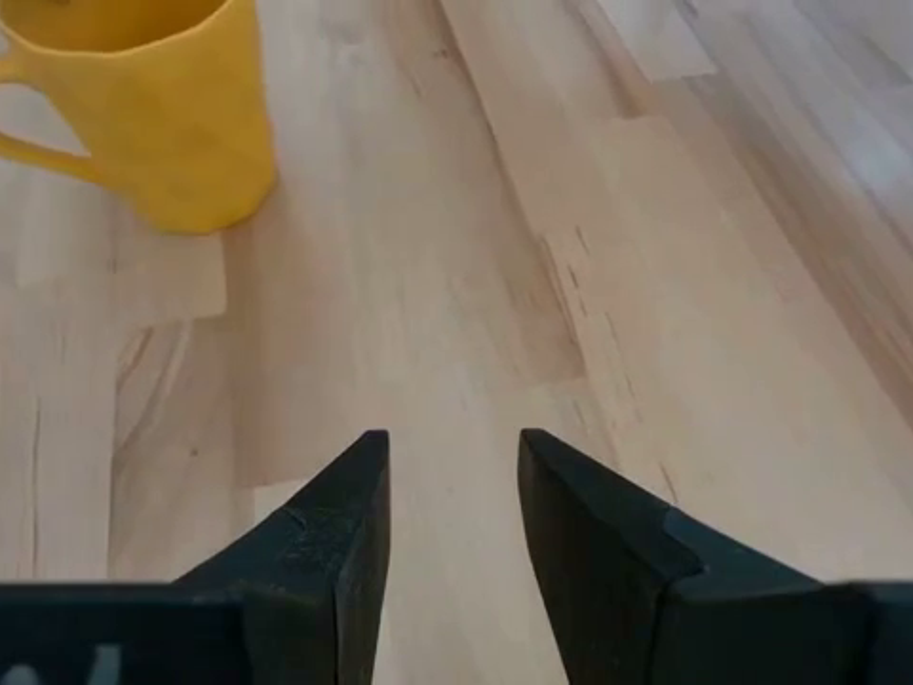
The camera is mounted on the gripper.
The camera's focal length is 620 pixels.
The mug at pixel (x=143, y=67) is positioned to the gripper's left.
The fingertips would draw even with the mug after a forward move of 12.6 cm.
